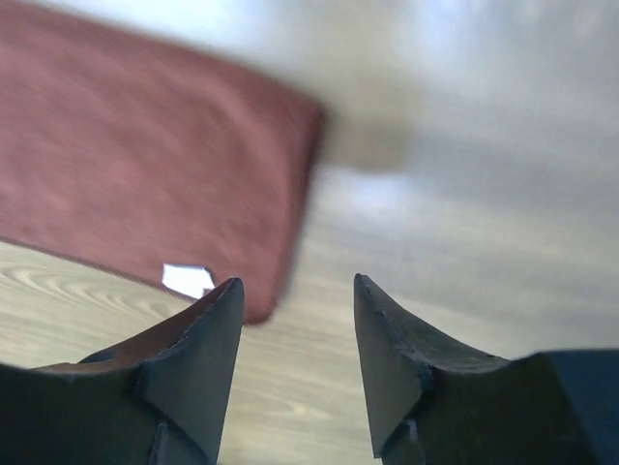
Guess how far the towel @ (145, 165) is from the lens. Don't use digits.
twenty-one centimetres
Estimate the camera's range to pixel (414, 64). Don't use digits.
sixteen centimetres
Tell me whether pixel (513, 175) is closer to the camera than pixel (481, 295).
yes
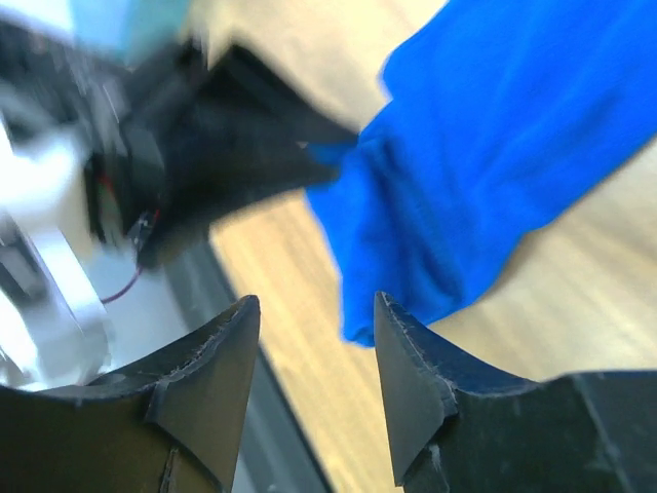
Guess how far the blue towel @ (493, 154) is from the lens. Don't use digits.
twenty-three centimetres
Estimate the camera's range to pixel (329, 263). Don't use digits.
thirty-five centimetres
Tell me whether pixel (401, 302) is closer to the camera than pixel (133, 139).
no
